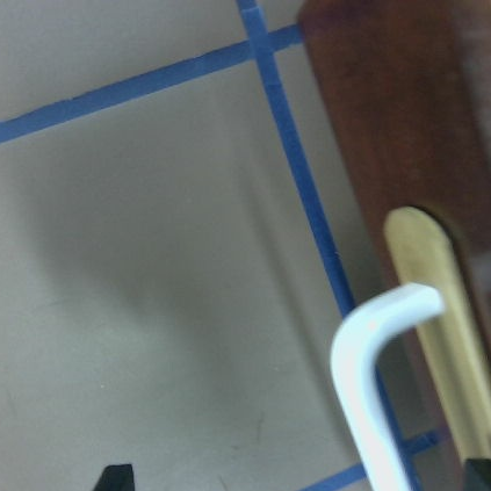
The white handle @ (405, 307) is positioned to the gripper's right.
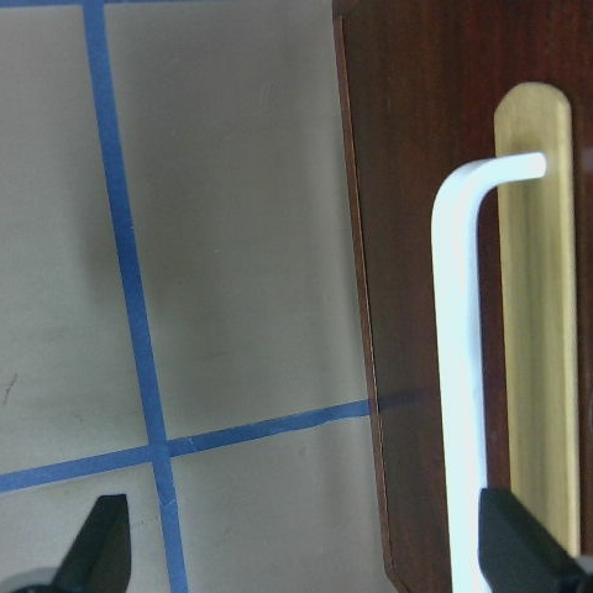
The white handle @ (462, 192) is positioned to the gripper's right.
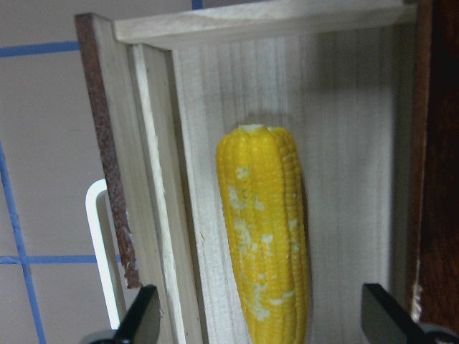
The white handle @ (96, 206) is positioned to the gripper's left.
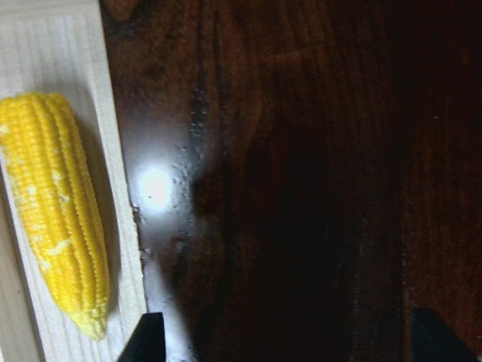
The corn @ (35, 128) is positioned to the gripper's left.
